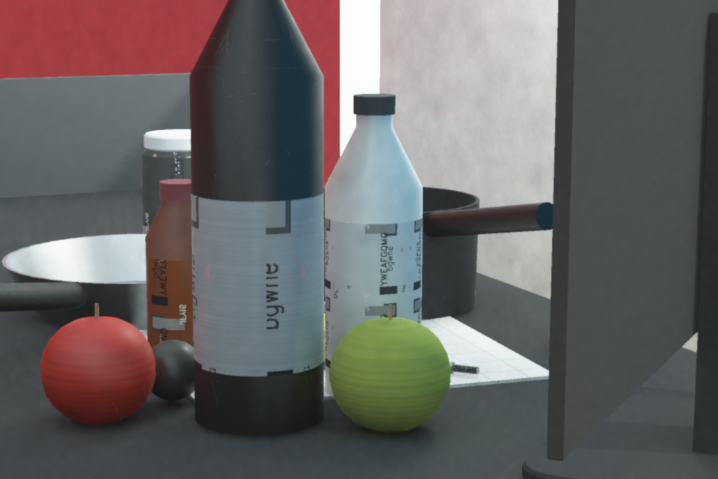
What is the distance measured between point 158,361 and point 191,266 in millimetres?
117

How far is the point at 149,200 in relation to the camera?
60.95 inches

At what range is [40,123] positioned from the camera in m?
2.070

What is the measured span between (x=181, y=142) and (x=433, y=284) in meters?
0.323

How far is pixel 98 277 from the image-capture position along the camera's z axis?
1.491m

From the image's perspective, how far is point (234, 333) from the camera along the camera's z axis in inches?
40.07

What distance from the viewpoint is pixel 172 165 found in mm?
1530

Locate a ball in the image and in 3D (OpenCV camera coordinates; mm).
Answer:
[173,370], at (-128, 91, 1086)

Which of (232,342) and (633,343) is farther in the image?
(232,342)

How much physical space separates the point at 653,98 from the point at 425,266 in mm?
547

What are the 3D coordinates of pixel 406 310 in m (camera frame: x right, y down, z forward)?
(0.033, 0.050, 1.102)

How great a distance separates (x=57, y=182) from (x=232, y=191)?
113.9 centimetres

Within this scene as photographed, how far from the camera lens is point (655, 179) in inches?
32.99

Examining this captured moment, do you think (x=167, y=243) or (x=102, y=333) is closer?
(x=102, y=333)

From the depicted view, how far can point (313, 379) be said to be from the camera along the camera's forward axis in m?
1.044

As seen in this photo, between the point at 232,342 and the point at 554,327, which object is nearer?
the point at 554,327

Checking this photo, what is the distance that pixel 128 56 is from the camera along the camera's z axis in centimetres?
507.6

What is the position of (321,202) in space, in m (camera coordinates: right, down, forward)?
(-0.025, -0.024, 1.035)
